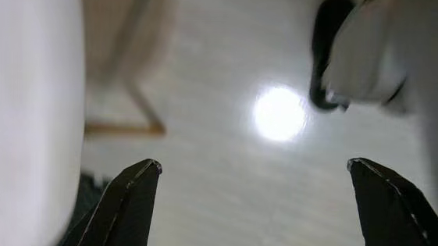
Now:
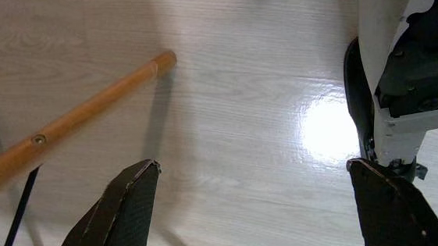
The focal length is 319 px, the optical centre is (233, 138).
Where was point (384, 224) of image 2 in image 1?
on the gripper
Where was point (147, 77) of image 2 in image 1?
out of view
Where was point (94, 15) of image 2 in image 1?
out of view
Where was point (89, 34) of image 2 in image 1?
out of view
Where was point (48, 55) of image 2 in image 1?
out of view
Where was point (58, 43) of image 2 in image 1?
out of view
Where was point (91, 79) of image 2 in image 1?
out of view
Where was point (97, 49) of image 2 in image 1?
out of view
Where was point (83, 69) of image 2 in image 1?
out of view
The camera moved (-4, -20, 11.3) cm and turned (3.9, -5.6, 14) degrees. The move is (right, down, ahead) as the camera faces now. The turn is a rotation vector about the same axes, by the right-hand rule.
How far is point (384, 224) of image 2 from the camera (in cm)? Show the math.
In image 1: it moves with the camera, so can't triangulate
Estimated depth: about 8.5 cm
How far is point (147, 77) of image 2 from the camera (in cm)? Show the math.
In image 1: out of view, so can't triangulate
Estimated depth: about 42.7 cm
